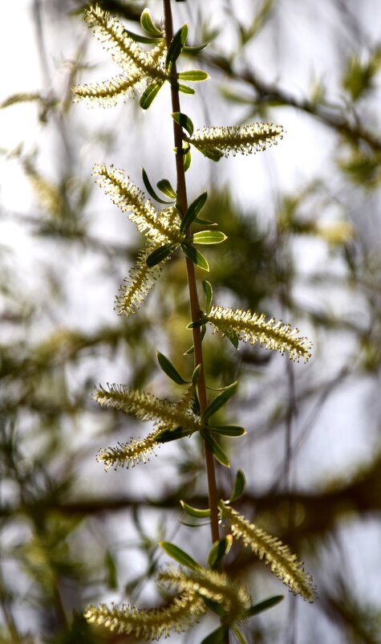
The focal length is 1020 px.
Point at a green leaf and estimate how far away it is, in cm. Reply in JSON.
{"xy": [176, 46], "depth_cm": 24.0}
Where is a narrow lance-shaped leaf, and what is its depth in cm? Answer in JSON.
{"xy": [179, 555], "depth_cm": 24.7}
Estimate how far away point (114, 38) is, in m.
0.23
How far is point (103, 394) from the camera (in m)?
0.22
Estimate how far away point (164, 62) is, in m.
0.25
